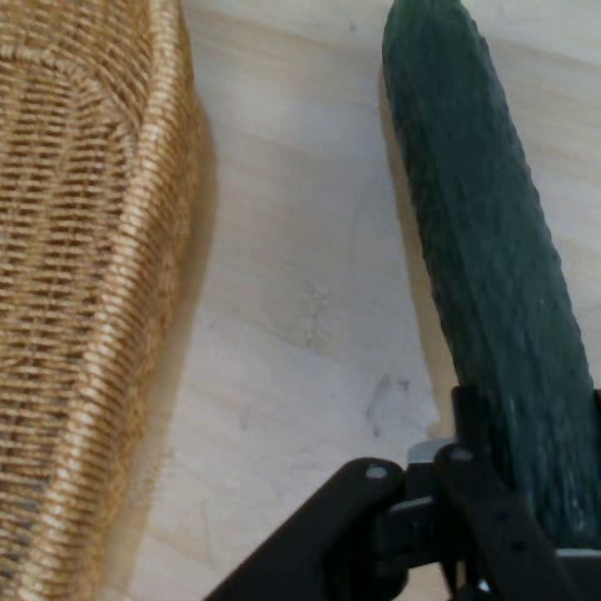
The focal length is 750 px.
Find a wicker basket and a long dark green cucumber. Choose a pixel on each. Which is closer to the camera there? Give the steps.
Wicker basket: pixel (98, 109), depth ~ 30.8 cm
Long dark green cucumber: pixel (510, 328), depth ~ 17.2 cm
Compare the depths: 17.2 < 30.8
Closer to the camera: long dark green cucumber
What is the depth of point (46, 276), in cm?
28.6
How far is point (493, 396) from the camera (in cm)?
16.7
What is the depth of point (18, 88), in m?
0.320
